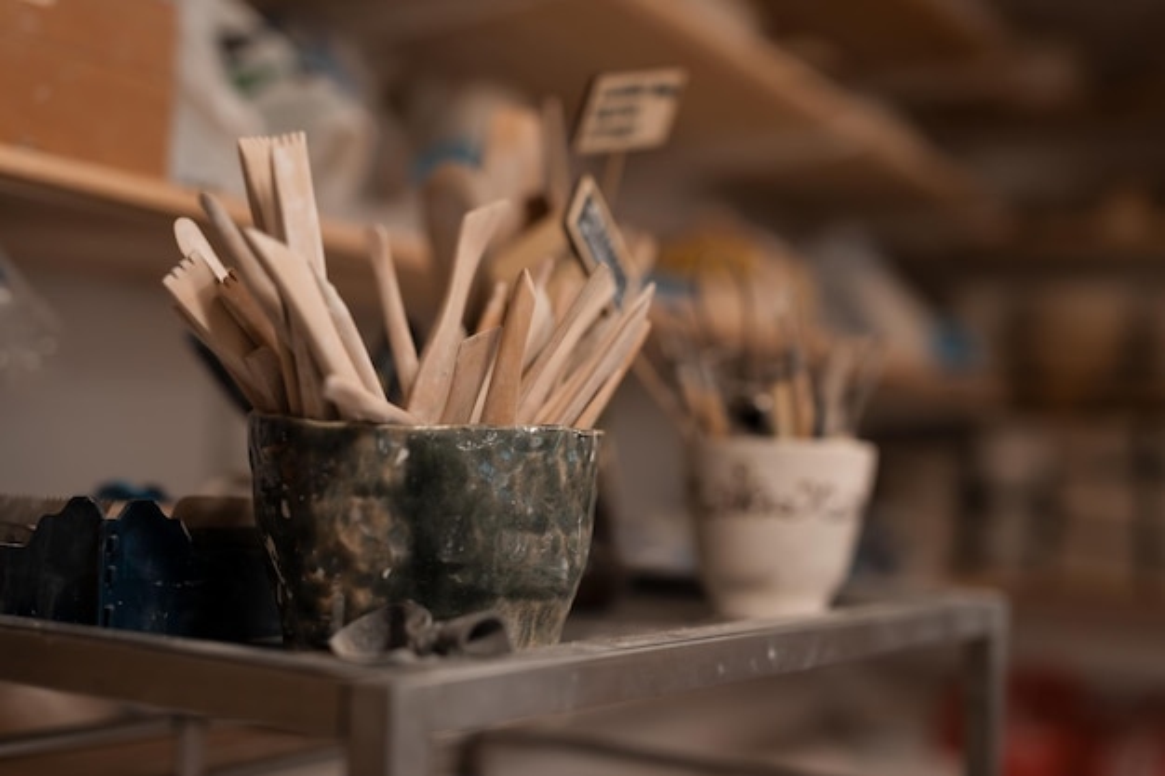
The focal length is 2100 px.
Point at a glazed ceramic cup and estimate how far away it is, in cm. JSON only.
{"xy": [423, 521], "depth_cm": 76.0}
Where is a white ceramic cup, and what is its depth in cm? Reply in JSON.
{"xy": [776, 520], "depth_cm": 101.6}
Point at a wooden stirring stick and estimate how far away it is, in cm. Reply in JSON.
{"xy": [453, 313], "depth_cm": 80.4}
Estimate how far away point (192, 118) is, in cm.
103.9
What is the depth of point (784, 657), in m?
0.88
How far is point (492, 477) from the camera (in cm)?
76.8
